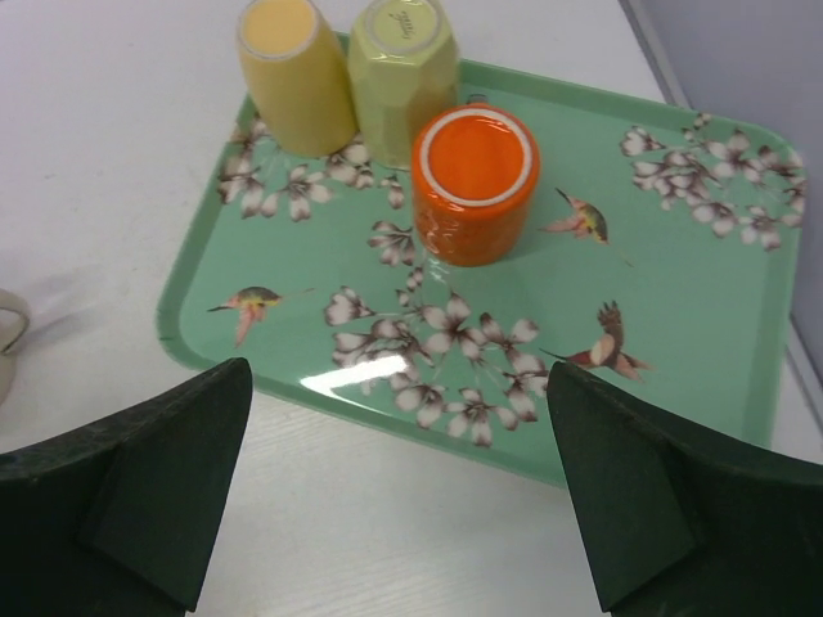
If the robot finishes with the yellow cup and moves on to the orange mug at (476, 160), is its sideways motion in the image to the left or right?

Right

Which side of the frame, left or right, would you cut away to lose the orange mug while keeping the yellow cup?

Right

